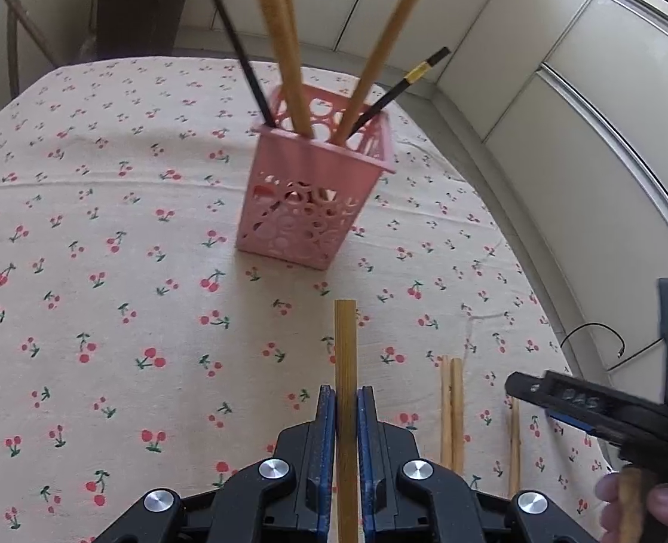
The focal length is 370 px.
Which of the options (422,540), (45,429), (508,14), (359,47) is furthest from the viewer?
(359,47)

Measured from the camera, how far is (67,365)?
16.2 centimetres

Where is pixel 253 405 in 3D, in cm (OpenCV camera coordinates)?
(-4.5, 7.3, 19.0)

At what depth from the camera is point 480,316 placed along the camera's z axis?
29.3 centimetres

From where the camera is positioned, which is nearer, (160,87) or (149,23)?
(160,87)

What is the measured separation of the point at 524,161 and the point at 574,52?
35.1 centimetres

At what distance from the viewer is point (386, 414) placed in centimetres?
21.2

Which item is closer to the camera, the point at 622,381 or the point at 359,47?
the point at 622,381

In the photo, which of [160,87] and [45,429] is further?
[160,87]

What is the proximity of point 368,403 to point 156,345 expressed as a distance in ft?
0.463

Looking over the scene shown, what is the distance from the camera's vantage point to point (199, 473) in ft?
0.516

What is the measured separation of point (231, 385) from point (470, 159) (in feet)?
3.671

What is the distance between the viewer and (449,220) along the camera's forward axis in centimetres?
36.0

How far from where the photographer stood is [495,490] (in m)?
0.201

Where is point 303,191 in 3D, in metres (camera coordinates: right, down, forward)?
(-0.018, -0.046, 0.208)

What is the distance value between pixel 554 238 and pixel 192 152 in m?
0.812

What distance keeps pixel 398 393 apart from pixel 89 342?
193 millimetres

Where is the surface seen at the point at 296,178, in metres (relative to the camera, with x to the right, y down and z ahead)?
(-0.021, -0.052, 0.200)

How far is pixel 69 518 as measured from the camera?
0.377 feet

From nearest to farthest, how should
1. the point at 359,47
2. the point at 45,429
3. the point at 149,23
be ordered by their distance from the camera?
1. the point at 45,429
2. the point at 149,23
3. the point at 359,47

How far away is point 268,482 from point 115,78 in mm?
442

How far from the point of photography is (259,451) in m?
0.175

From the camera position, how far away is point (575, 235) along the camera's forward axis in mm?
717
